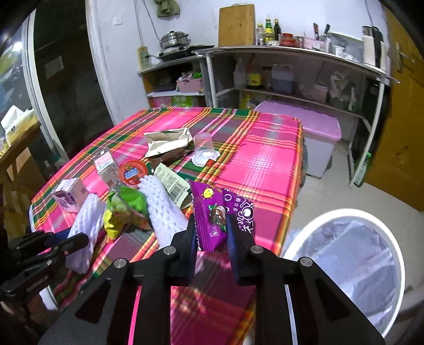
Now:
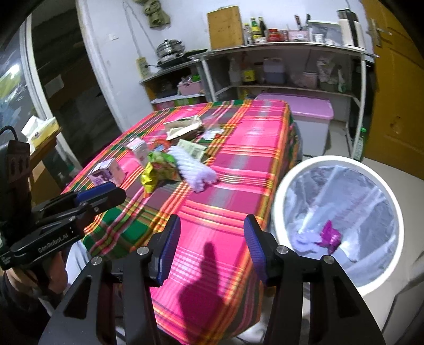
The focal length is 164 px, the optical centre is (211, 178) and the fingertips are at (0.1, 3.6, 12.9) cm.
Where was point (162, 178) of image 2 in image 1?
[128, 222]
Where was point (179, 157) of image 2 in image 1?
[152, 198]
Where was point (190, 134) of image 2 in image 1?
[175, 153]
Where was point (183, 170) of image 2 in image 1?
[154, 221]
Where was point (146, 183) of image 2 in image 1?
[108, 228]
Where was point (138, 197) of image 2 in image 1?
[102, 240]
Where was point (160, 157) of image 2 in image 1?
[122, 206]
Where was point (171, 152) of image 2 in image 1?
[143, 185]
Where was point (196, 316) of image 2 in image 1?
out of view
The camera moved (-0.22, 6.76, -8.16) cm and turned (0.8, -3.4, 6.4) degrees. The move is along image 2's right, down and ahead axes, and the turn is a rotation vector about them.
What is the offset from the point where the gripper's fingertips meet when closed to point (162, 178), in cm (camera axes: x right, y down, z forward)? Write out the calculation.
Match in image 1: (128, 222)
Lens distortion: too large to triangulate
Depth: about 26.3 cm
Right of the camera: about -8.1 cm
Down from the camera: about 0.0 cm
Offset = (right, down, depth) - fingertips = (-8.1, 0.0, 26.3) - (0.1, 3.6, 12.9) = (-8.2, -3.6, 13.4) cm
Would closing now pinch that exact spot? no
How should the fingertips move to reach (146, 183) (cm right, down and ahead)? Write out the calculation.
Match in image 1: (108, 228)
Lens distortion: too large to triangulate
Depth: about 25.0 cm
Right of the camera: about -10.4 cm
Down from the camera: about 0.9 cm
Offset = (right, down, depth) - fingertips = (-10.4, 0.9, 25.0) - (0.1, 3.6, 12.9) = (-10.5, -2.7, 12.1) cm
Would closing now pinch that exact spot? no
